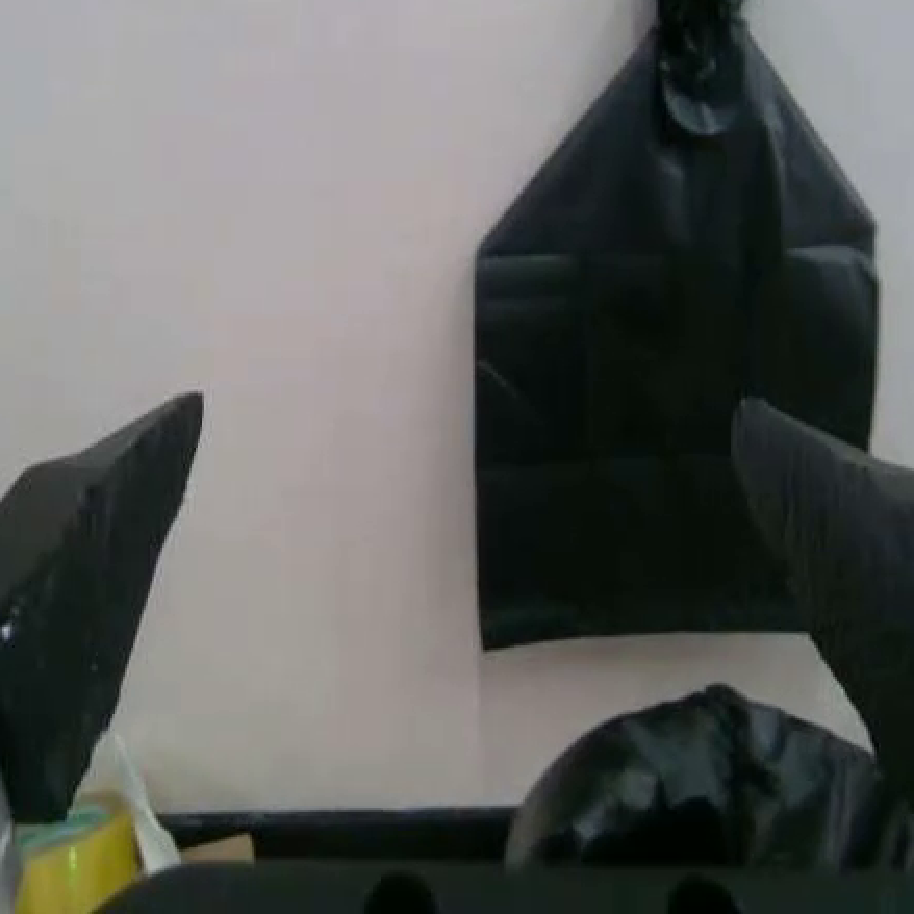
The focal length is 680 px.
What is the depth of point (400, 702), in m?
0.62
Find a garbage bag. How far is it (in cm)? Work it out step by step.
Pixel: (679, 269)
Endpoints: (475, 281), (875, 281)
Span in the image = 875 - 475 = 400 px
Actual span ≈ 30.3 cm
Depth = focal length * actual span / span in the image = 680 * 30.3 / 400 = 51.5 cm
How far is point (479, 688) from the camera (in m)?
0.62
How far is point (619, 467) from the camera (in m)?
0.53
